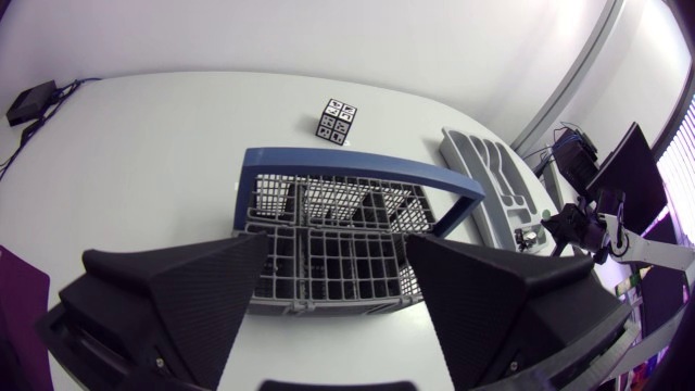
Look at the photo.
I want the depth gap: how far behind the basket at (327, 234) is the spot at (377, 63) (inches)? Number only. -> 17.3
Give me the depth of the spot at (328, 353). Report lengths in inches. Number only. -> 9.9
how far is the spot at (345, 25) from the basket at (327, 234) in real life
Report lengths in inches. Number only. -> 21.8
